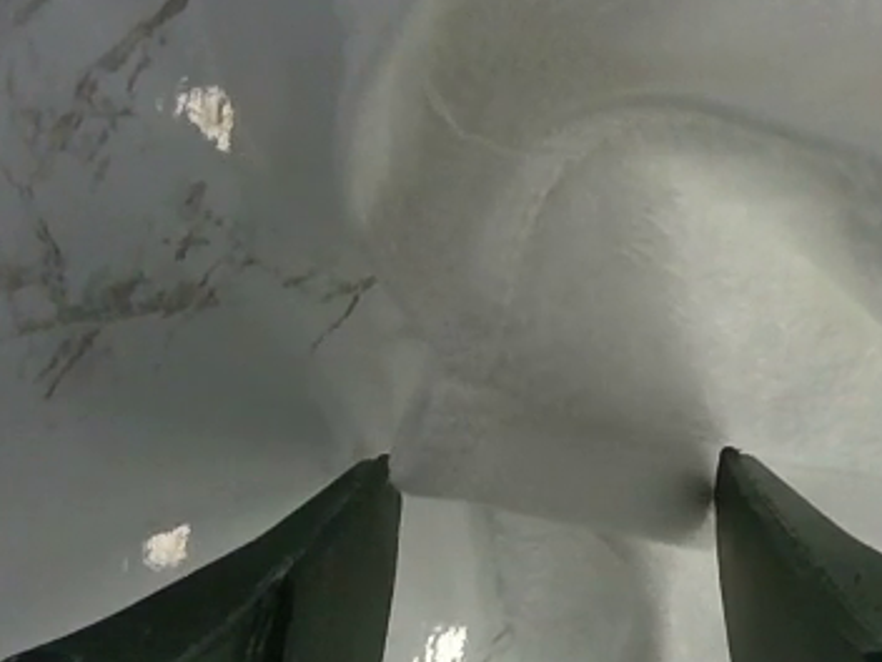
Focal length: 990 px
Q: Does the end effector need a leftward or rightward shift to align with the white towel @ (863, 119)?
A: Right.
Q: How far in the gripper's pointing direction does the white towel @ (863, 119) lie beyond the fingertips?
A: 0.067 m.
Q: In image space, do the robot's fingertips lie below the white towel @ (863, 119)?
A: Yes.
